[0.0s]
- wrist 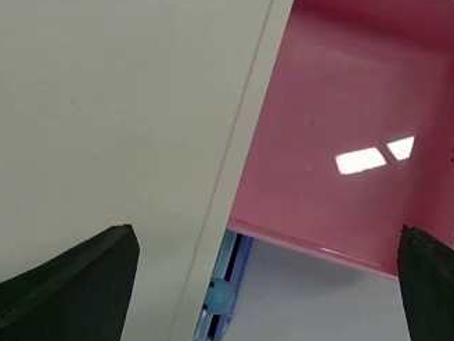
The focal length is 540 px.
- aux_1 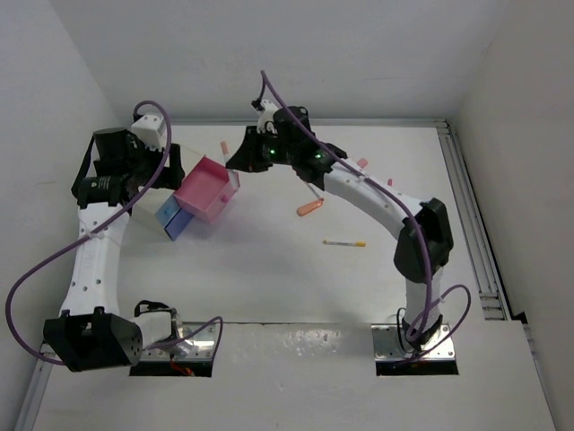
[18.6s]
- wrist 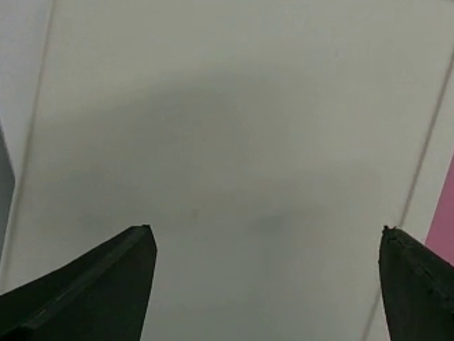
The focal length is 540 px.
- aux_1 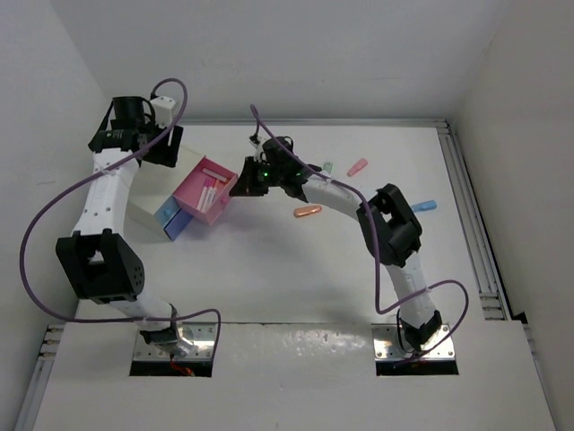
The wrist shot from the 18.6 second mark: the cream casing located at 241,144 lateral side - Left.
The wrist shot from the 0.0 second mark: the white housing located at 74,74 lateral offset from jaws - Left by 9.6cm.
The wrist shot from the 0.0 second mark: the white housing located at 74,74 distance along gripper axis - 12.5cm.
